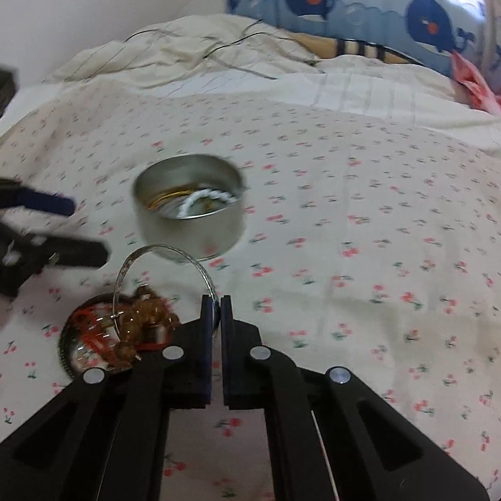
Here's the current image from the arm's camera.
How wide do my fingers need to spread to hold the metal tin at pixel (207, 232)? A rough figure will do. 87 mm
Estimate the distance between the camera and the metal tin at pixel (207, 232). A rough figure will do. 197 mm
